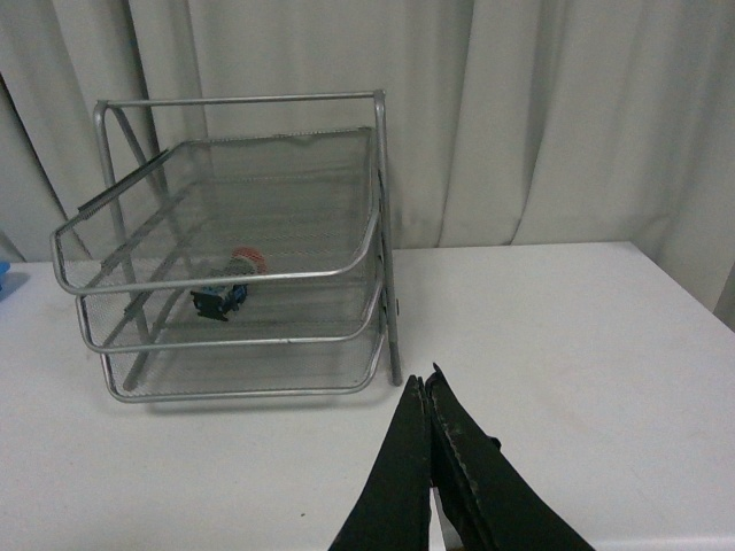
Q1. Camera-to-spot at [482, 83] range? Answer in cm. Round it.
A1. 58 centimetres

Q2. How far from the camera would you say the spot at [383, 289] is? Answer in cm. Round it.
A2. 45 centimetres

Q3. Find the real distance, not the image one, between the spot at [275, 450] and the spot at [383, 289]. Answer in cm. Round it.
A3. 18 centimetres

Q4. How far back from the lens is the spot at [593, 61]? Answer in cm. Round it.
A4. 56 centimetres

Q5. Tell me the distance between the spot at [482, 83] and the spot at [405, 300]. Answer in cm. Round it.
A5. 29 centimetres

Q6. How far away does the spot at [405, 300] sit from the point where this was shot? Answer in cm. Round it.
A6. 61 centimetres

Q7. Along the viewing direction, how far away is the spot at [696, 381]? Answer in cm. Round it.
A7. 47 centimetres

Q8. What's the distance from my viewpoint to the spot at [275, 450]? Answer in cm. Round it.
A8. 41 centimetres

